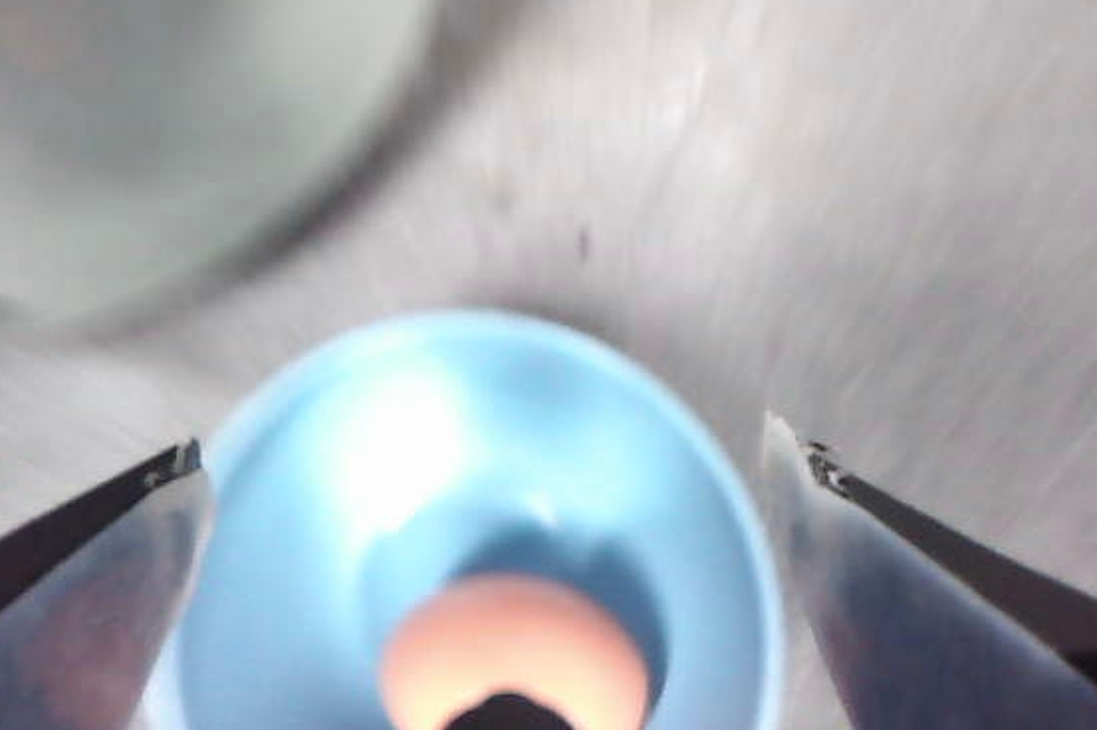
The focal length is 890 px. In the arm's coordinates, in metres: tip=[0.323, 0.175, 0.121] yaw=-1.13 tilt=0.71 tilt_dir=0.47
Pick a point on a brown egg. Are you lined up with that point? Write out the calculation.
Brown egg: pixel (524, 635)
Where the gripper would land if lowered vertically: (496, 516)
Offset right in the picture: about 0.006 m
Offset up in the picture: about -0.026 m
Picture right, in the arm's axes = (cos(yaw), sin(yaw)) = (cos(-1.13), sin(-1.13)) = (0.427, -0.904)
Picture up, in the arm's axes = (-sin(yaw), cos(yaw)) = (0.904, 0.427)
Move = offset right * picture right + offset up * picture up = 0.006 * (0.427, -0.904) + (-0.026) * (0.904, 0.427) = (-0.021, -0.017) m
Goal = tip + move = (0.323, 0.175) + (-0.021, -0.017) = (0.302, 0.158) m
Length of the move = sqrt((-0.021)^2 + (-0.017)^2) = 0.027 m
Lined up (within 0.02 m)? 0.027 >= 0.02, so no
